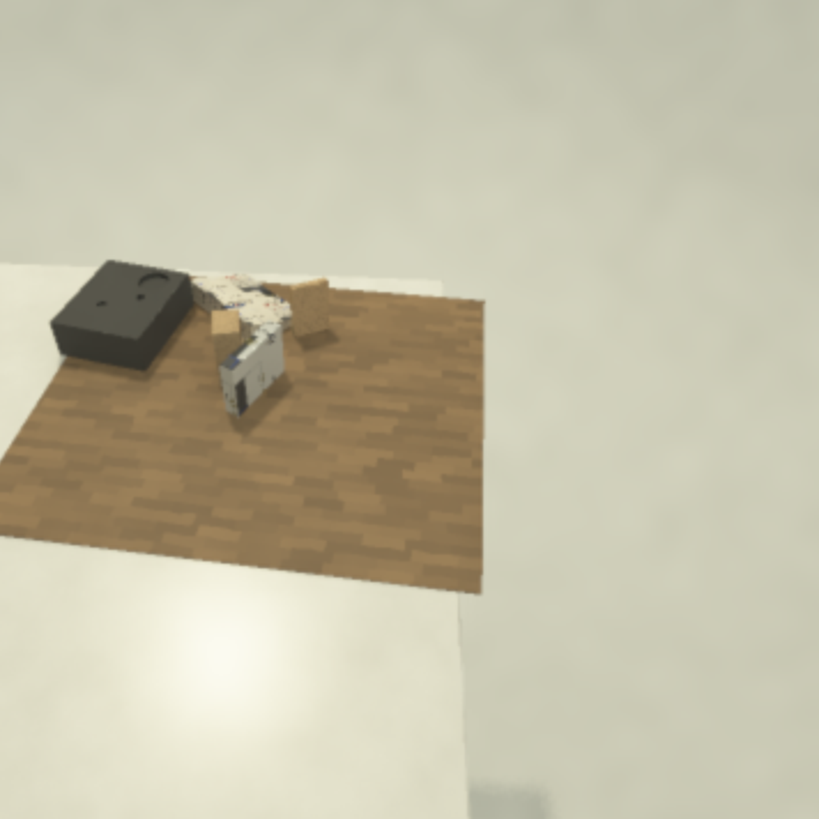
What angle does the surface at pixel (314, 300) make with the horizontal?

Approx. 90°.

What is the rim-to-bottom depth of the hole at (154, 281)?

Approx. 0.6 centimeters.

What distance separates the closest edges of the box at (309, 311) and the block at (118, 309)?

Approx. 11.3 centimeters.

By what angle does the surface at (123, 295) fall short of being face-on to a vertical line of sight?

Approx. 0°.

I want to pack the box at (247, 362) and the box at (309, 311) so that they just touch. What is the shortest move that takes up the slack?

Approx. 4.6 centimeters.

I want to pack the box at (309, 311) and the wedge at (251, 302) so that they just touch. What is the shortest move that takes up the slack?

Approx. 1.0 centimeters.

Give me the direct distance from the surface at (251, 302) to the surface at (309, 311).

Approx. 7.0 centimeters.

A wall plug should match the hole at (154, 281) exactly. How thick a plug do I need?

Approx. 3.0 centimeters.

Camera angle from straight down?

Approx. 46°.

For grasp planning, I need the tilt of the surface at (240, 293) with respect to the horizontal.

Approx. 20°.

